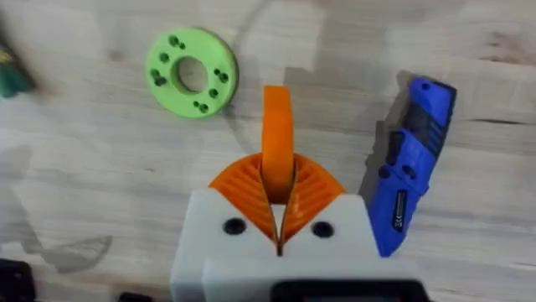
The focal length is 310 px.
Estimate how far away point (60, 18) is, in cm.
31.2
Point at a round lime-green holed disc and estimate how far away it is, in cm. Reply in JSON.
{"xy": [182, 43], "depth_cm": 29.8}
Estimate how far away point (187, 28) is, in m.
0.308
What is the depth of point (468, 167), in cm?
34.4
